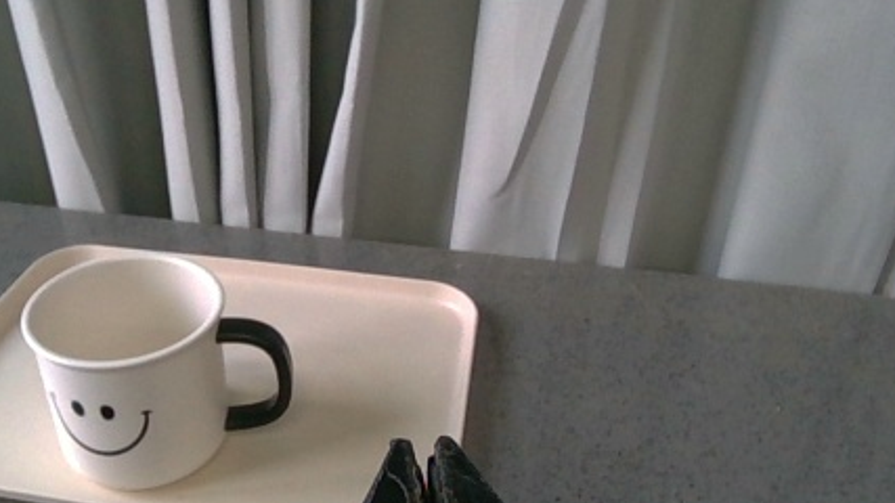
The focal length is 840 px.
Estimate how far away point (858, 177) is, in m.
0.506
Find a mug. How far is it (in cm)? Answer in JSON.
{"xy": [126, 334], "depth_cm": 44.5}
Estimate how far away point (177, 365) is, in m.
0.373
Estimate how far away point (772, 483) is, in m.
0.421
